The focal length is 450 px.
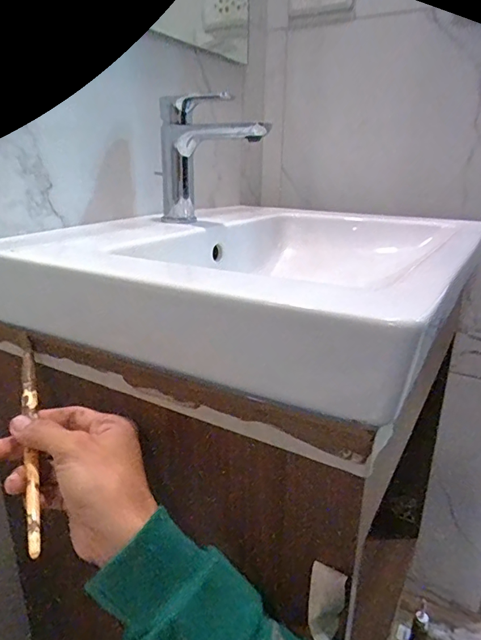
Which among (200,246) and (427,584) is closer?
(200,246)

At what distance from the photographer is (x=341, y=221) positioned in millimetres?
771

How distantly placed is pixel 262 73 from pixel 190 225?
0.473 metres

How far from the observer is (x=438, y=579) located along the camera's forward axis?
101.2 cm

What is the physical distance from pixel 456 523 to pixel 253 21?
1118 mm

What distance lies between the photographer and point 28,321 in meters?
0.440

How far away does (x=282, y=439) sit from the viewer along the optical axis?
0.301 meters

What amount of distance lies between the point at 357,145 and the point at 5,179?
2.058ft

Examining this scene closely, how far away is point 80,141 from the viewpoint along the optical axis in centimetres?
55.9

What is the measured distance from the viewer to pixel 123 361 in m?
0.368

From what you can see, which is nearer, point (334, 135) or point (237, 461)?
point (237, 461)

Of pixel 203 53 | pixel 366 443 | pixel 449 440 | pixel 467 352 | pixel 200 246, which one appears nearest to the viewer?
pixel 366 443

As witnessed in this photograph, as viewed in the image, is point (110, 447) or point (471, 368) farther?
point (471, 368)

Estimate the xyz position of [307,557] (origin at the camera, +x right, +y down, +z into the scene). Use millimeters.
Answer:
(48, 169, 318)

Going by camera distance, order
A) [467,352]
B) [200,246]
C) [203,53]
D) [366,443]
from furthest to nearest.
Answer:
[467,352] > [203,53] > [200,246] > [366,443]

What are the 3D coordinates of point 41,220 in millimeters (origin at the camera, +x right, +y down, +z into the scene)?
(-236, -119, 533)

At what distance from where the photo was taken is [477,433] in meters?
0.929

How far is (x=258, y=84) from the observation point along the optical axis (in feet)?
2.986

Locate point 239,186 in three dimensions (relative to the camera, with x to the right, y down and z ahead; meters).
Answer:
(-0.002, -0.277, 0.927)

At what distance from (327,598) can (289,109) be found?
0.852m

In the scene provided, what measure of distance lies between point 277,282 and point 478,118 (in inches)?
16.49

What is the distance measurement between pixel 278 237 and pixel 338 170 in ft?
0.922

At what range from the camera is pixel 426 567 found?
3.351ft
